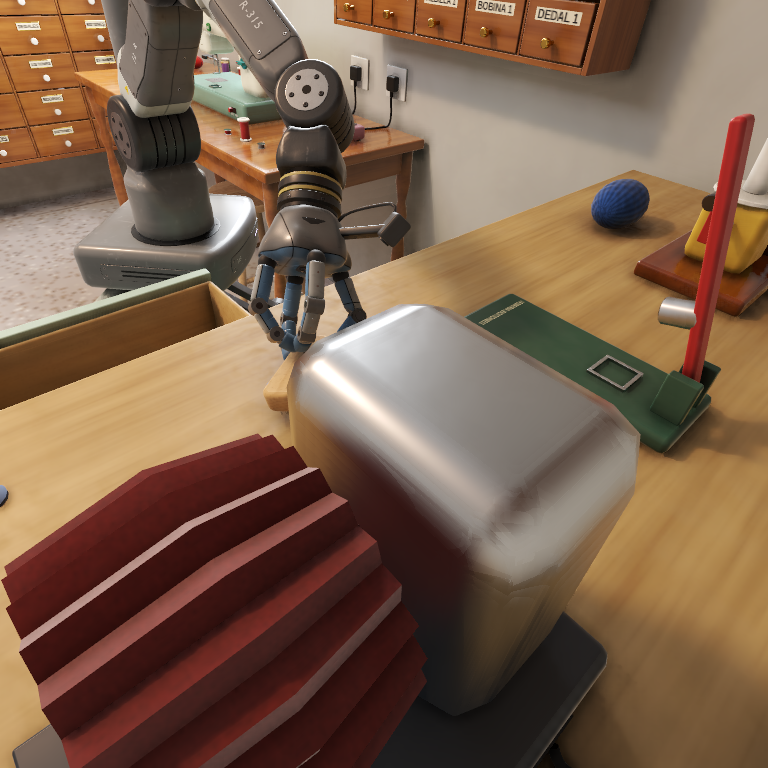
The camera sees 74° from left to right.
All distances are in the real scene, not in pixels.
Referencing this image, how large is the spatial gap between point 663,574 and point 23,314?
7.778 feet

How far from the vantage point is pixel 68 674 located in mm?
119

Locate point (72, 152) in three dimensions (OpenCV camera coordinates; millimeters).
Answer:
(-1564, -1162, 2553)

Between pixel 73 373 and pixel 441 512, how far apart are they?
0.678 metres

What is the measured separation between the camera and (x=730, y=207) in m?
0.369

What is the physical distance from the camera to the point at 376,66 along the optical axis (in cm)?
154.8

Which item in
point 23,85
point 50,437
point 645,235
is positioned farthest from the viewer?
point 23,85

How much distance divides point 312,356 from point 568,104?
123.2cm

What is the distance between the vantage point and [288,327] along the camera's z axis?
1.658 feet

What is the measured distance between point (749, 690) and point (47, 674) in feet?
1.217

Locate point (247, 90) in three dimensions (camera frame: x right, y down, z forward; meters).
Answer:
(-0.410, -0.881, 1.526)

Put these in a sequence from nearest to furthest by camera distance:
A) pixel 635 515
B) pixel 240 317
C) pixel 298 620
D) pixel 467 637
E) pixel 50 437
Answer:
pixel 298 620, pixel 467 637, pixel 635 515, pixel 50 437, pixel 240 317

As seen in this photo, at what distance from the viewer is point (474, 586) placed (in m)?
0.168

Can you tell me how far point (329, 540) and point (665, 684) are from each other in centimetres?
27.5

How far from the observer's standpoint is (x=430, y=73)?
1.415 meters

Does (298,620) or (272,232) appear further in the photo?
(272,232)

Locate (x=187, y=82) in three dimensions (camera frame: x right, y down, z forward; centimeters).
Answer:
(-26.8, -41.2, 69.4)

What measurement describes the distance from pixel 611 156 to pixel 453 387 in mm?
1186

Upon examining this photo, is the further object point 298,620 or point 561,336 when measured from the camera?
point 561,336

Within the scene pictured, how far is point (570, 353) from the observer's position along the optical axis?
20.74 inches

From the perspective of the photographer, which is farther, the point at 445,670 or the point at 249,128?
the point at 249,128

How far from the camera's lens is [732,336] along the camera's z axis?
60.0 centimetres

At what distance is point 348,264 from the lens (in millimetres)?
477
